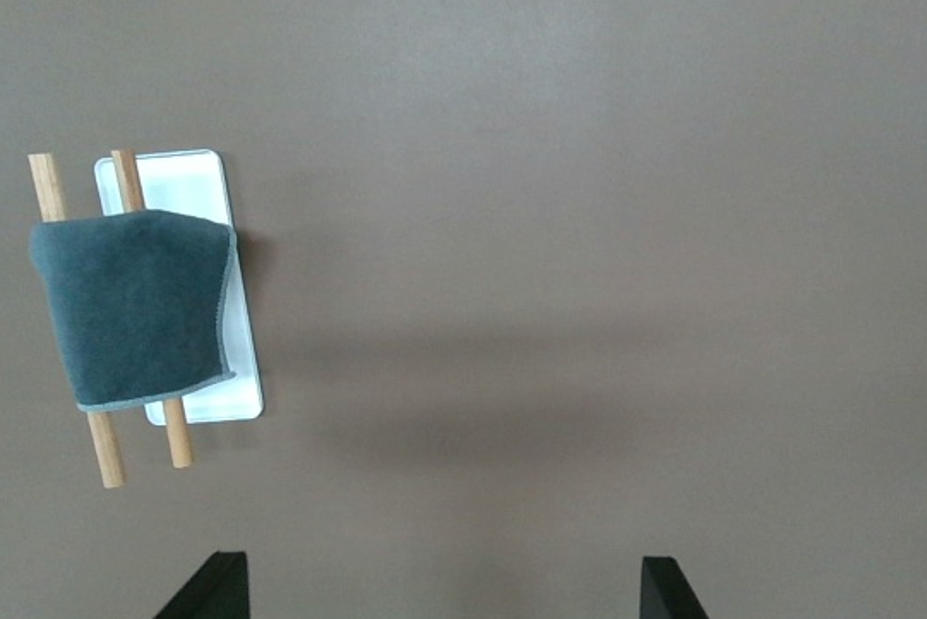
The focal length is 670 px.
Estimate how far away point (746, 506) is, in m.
0.641
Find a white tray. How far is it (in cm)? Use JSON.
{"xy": [182, 180], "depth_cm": 56.7}
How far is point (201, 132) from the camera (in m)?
0.562
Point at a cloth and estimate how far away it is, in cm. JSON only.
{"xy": [136, 282], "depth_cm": 47.0}
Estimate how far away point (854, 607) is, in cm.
66.6
